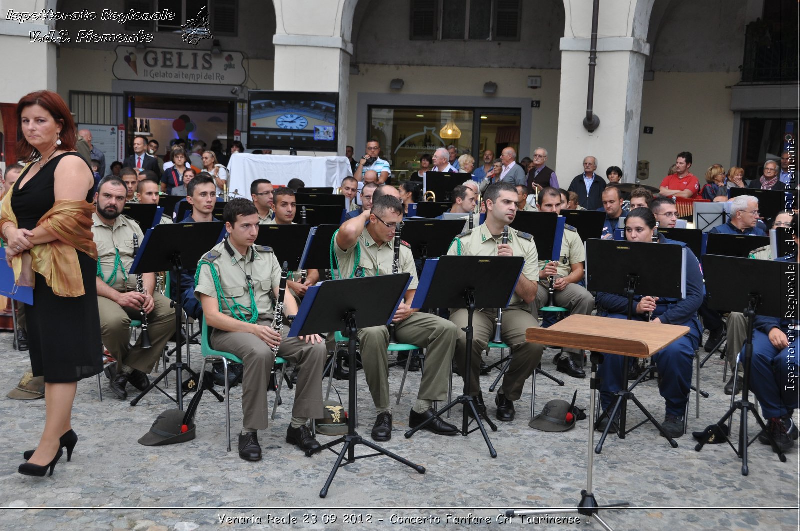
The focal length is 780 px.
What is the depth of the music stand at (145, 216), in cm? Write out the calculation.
Endpoints: (122, 213), (163, 213)
Actual span ≈ 34.9 cm
Apparent span = 163 − 122 = 41 px
Depth = focal length × actual span / apparent span = 780 × 34.9 / 41 = 664.0 cm
